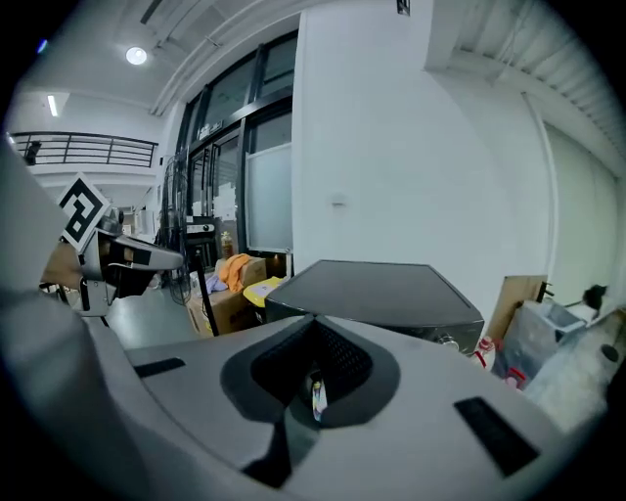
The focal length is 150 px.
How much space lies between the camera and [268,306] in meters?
0.400

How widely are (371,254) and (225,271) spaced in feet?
4.140

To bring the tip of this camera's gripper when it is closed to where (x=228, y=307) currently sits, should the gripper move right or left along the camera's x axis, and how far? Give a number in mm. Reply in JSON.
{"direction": "left", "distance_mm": 701}

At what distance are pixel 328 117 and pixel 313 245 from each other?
1001mm

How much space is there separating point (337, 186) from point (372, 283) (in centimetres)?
74.4

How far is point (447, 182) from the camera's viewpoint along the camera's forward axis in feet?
2.321

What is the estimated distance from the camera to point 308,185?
106.5 centimetres

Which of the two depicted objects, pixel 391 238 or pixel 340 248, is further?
pixel 340 248

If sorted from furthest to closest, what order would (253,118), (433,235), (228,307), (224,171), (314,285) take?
(224,171) → (253,118) → (228,307) → (433,235) → (314,285)

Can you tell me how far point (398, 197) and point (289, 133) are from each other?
140.6 cm

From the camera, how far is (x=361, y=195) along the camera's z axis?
3.072 ft

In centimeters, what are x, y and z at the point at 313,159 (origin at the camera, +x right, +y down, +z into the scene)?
(-1.4, -64.4, 102.0)

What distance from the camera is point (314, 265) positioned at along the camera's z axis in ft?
2.357

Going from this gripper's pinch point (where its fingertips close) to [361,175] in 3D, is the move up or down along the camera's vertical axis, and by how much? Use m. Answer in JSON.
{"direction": "up", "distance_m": 0.516}

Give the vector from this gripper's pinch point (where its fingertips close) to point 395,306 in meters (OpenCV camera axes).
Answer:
(0.204, 0.100, 0.213)

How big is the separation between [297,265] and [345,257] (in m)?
0.395

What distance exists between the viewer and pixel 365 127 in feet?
2.768

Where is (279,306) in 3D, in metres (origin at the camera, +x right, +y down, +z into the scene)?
(-0.098, 0.171, 0.379)

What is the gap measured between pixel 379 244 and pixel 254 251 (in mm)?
1488

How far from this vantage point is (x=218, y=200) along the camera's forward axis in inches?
75.45

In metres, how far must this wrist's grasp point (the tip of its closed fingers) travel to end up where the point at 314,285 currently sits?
0.389

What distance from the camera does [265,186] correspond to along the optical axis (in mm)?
1595

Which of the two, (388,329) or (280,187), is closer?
(388,329)

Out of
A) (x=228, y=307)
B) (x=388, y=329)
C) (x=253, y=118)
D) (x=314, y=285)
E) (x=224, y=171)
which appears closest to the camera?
(x=388, y=329)

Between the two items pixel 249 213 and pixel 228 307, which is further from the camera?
pixel 249 213

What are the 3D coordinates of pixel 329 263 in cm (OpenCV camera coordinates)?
(7.1, 9.8, 74.5)

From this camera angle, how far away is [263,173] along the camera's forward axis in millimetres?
1587
